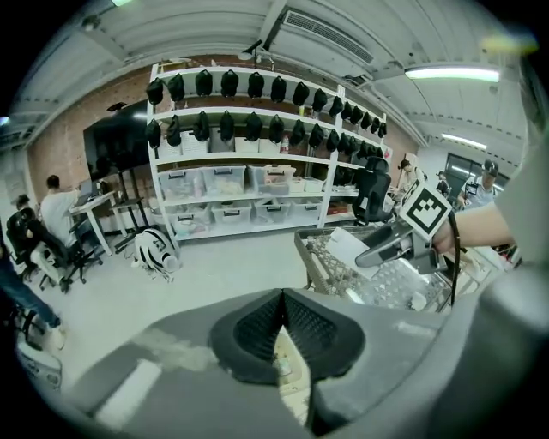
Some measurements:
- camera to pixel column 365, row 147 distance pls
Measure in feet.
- 4.6 feet
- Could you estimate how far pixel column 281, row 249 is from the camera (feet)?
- 4.9 feet
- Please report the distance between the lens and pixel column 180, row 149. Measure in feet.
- 3.0 feet
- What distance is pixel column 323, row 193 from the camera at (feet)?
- 5.3 feet
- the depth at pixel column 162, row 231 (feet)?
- 4.4 feet
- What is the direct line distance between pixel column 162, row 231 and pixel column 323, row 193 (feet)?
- 7.1 feet
